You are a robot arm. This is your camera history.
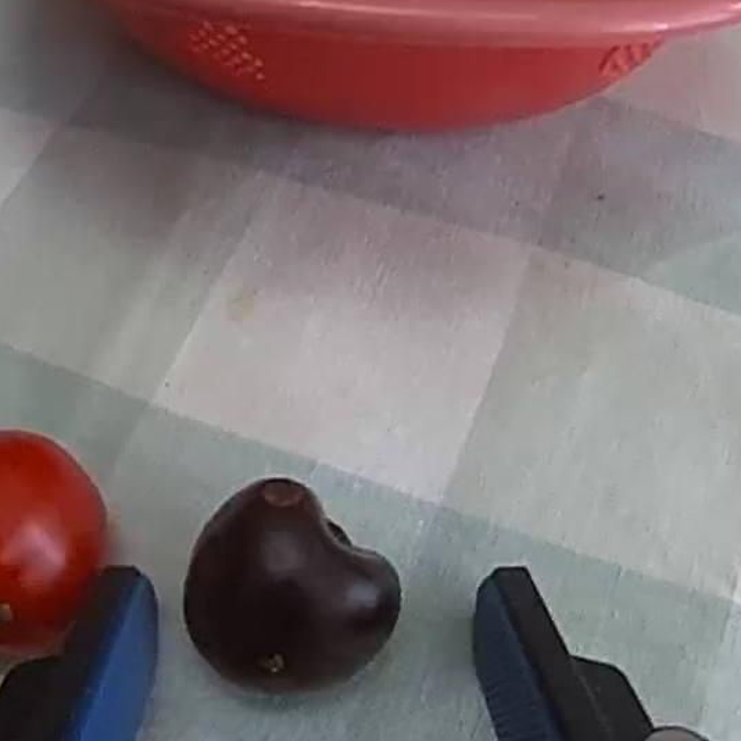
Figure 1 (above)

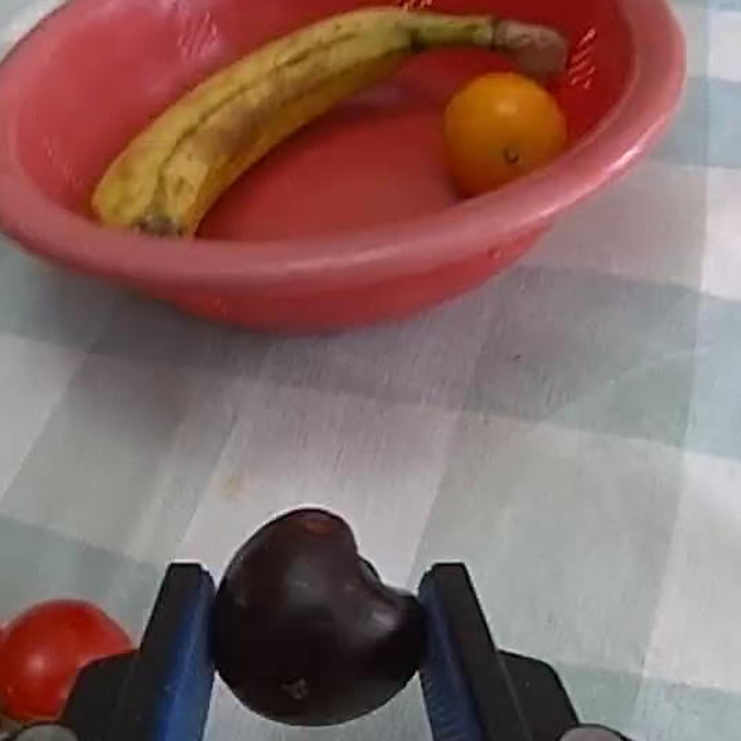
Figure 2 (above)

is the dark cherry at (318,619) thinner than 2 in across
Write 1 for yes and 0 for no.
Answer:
1
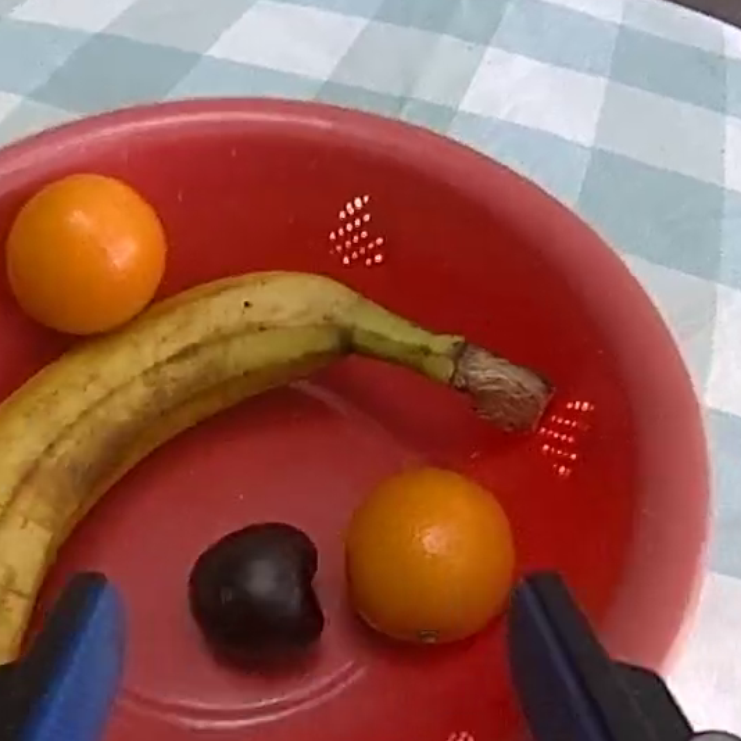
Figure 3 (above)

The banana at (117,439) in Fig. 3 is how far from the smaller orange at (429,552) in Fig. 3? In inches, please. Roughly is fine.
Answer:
3
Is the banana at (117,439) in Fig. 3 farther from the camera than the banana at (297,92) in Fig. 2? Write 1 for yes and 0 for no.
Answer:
0
